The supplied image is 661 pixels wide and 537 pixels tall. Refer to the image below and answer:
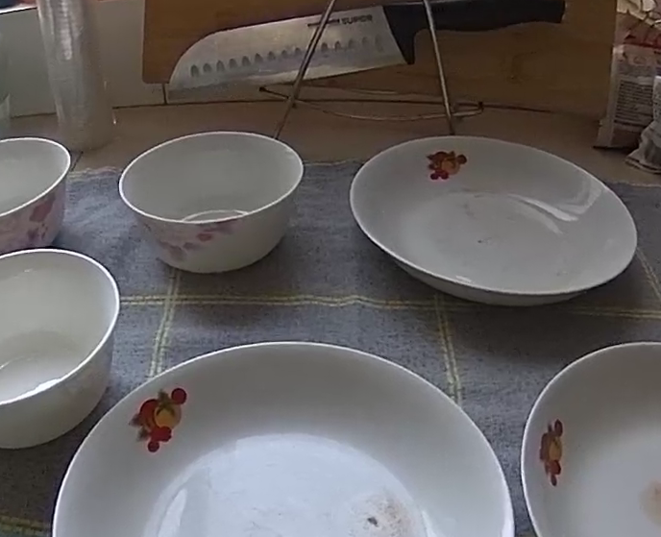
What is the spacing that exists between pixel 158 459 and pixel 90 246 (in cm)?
18.4

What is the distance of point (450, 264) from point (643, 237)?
15.6cm

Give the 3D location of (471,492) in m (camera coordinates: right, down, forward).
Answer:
(0.058, 0.090, 0.280)

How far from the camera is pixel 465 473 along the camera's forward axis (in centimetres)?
28.7

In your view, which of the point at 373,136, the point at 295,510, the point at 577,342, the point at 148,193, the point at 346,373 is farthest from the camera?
the point at 373,136

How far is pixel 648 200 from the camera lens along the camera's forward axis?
51.9cm

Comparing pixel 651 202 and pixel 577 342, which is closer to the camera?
pixel 577 342

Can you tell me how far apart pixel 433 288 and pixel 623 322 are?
116mm

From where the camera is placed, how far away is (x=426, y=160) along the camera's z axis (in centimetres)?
50.1

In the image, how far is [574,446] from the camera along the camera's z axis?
313 millimetres

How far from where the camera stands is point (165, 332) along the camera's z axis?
384 millimetres

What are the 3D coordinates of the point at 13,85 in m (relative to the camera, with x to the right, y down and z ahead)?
(-0.288, -0.180, 0.608)

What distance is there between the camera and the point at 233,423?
0.32 meters

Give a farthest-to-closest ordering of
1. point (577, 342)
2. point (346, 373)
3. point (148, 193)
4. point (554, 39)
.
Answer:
point (554, 39) > point (148, 193) > point (577, 342) > point (346, 373)

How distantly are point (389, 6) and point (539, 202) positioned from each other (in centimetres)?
17.5

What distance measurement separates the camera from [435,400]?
309mm

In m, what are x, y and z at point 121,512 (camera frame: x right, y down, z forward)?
(-0.088, 0.100, 0.279)

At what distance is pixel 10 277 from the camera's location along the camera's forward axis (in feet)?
1.16

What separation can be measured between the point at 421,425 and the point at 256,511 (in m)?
0.08

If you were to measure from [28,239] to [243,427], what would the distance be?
7.63 inches

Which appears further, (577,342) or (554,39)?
(554,39)

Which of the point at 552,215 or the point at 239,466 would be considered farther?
the point at 552,215

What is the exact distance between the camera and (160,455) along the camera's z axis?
0.31 m
